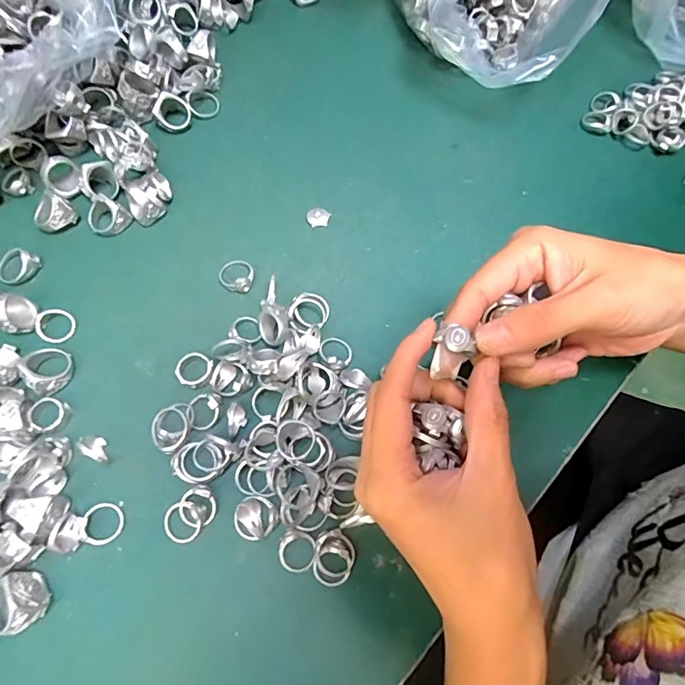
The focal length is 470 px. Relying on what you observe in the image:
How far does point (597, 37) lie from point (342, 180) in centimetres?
28.4

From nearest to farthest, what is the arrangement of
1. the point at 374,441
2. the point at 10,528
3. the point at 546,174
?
the point at 374,441 → the point at 10,528 → the point at 546,174

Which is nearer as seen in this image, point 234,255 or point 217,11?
point 234,255

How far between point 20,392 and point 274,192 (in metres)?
0.214

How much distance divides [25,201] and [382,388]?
1.002 ft

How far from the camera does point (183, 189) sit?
0.350 m

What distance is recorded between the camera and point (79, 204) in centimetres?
33.9

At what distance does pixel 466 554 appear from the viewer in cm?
17.8

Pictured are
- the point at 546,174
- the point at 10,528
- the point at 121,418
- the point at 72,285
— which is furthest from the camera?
the point at 546,174

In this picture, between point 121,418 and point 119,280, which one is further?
point 119,280

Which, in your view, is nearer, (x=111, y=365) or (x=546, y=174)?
(x=111, y=365)

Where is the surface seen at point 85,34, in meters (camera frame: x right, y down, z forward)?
(-0.173, -0.207, 0.320)

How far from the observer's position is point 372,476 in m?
0.185

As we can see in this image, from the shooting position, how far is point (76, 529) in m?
0.259

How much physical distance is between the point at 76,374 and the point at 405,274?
8.77 inches

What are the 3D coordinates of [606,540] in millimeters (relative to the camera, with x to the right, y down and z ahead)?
(163, 122, 292)

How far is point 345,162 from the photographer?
372 mm

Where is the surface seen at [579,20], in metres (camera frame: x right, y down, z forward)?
(0.262, -0.356, 0.526)

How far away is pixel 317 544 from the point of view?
0.261 meters

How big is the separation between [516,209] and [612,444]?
20.4 centimetres

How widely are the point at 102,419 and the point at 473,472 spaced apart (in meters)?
0.218

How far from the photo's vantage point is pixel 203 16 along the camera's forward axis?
0.404 metres

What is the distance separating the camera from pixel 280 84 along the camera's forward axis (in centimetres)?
40.3
